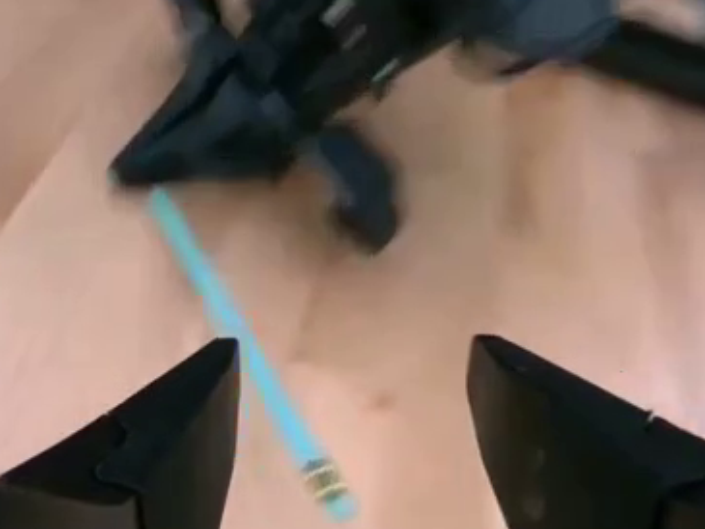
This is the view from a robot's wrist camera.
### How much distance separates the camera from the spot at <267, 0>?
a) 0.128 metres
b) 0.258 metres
b

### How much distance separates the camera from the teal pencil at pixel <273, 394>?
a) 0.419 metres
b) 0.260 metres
b

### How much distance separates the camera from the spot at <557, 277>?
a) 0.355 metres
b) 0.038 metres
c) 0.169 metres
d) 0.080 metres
a

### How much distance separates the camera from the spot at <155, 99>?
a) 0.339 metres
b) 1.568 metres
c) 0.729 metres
a

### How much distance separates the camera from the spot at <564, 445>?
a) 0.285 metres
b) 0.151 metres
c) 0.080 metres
c

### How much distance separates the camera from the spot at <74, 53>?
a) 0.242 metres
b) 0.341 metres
b

